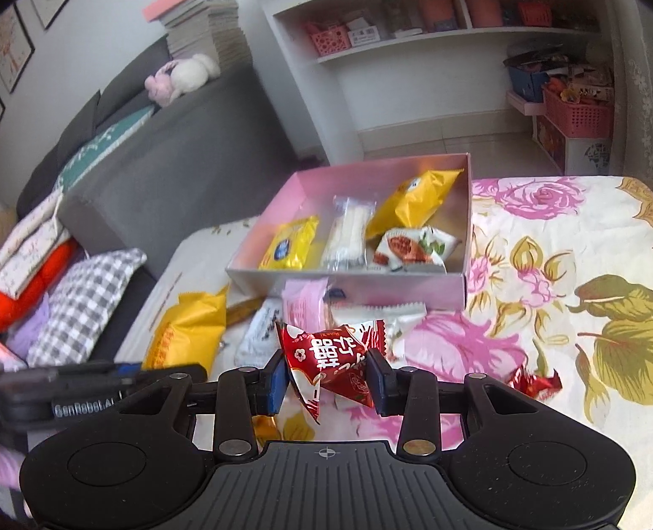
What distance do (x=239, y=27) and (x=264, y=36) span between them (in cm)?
10.0

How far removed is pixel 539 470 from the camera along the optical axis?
40 millimetres

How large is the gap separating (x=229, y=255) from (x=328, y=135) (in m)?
0.543

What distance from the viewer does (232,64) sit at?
0.824 meters

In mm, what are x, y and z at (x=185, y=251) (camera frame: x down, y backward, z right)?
(-25, -495, -239)

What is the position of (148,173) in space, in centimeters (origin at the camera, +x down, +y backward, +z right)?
(-19.2, -55.1, -36.3)

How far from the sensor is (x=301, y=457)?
53 mm

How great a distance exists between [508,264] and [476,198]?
0.108 m

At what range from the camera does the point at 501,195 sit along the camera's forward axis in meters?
0.321

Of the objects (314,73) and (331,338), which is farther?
(314,73)

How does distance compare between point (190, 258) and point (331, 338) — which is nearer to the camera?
point (331, 338)

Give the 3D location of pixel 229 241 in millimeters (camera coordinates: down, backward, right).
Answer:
(-37, -453, -144)

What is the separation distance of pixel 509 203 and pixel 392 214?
144 millimetres

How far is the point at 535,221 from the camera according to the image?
0.278m

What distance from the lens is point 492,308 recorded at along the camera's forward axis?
234 millimetres

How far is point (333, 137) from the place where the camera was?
0.863 meters

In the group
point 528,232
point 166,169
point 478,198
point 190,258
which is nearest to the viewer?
point 528,232

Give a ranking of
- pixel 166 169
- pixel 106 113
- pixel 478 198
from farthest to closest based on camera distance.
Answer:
pixel 106 113, pixel 166 169, pixel 478 198

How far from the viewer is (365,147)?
46.68 inches

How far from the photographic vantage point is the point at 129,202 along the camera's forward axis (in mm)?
510

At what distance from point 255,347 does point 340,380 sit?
0.177m

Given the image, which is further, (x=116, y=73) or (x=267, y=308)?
(x=116, y=73)

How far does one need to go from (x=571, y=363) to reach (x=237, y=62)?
1.111 m
